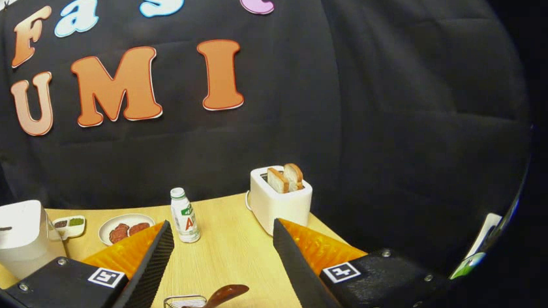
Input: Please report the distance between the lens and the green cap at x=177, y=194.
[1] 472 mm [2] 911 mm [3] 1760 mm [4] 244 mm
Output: [1] 472 mm
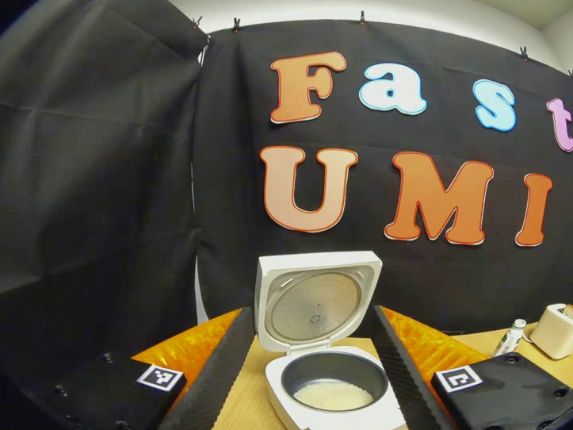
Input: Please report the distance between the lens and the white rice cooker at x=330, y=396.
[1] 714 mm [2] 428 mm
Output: [2] 428 mm
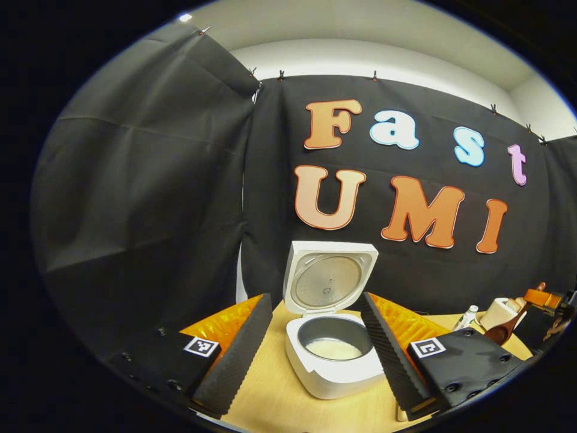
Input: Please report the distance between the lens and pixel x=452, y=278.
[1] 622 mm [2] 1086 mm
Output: [1] 622 mm
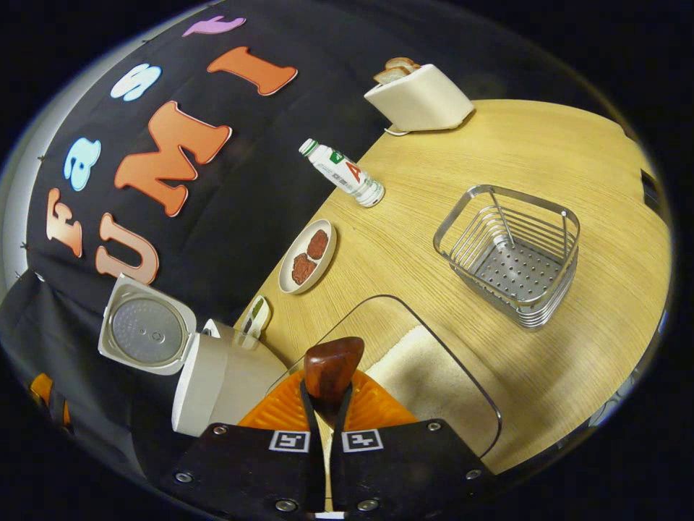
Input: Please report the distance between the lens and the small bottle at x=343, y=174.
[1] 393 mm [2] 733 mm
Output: [1] 393 mm
